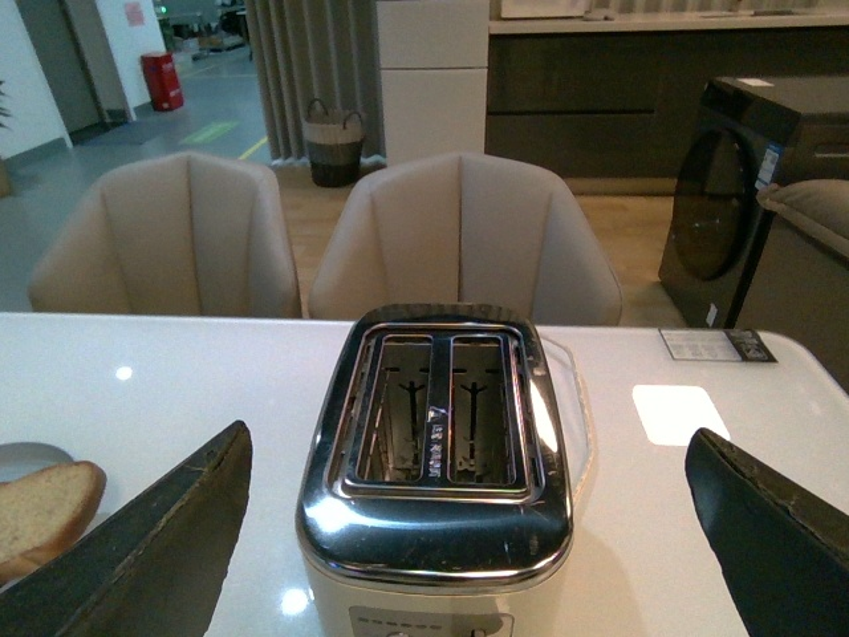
(1) What's the approach-axis offset to the silver toaster at (438, 451) from the fingertips in cm? No need to be exact. Digits only.
Solution: 16
(2) Tell me how to nudge the arm so it's aiming right at the silver toaster at (438, 451). Use cm. No need to be exact. Digits only. Use signs: + is left and down.
Solution: [0, 15]
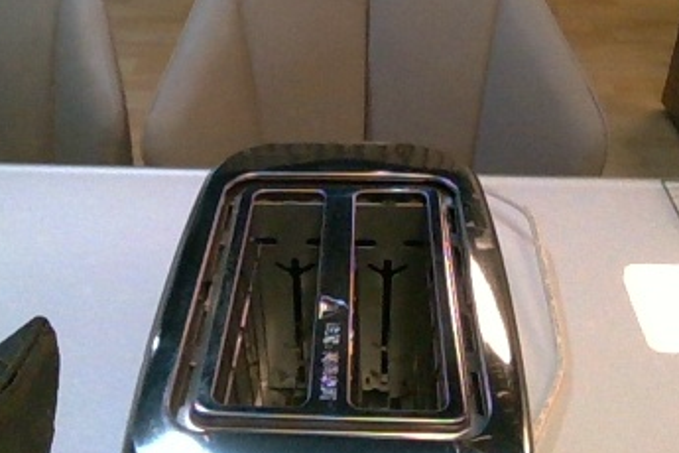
(3) What's the approach-axis offset to the toaster at (335, 383) from the fingertips in cm? No need to be exact. Digits only.
Solution: 15
(4) Tell me how to nudge the arm so it's aiming right at the toaster at (335, 383). Use cm. No need to be exact. Digits only. Positive means left and down.
Solution: [0, 15]
